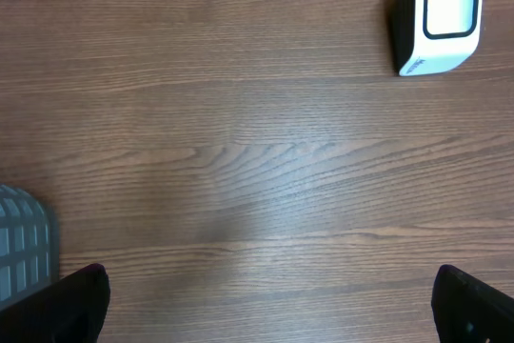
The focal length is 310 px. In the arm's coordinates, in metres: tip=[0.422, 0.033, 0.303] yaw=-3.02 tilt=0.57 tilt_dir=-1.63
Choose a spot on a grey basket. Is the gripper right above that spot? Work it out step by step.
Grey basket: pixel (9, 242)
Where the gripper would land: (238, 223)
Error right in the picture ≈ -0.211 m
Error up in the picture ≈ -0.012 m
Picture right, in the arm's axes = (cos(yaw), sin(yaw)) = (cos(-3.02), sin(-3.02)) = (-0.993, -0.121)
Picture up, in the arm's axes = (-sin(yaw), cos(yaw)) = (0.121, -0.993)
Move = error right × picture right + error up × picture up = -0.211 × (-0.993, -0.121) + (-0.012) × (0.121, -0.993) = (0.208, 0.037) m
Target = tip + move = (0.422, 0.033) + (0.208, 0.037) = (0.630, 0.070) m
Length of the move = √(0.208² + 0.037²) = 0.211 m
Lined up (within 0.02 m)? 0.211 ≥ 0.02, so no
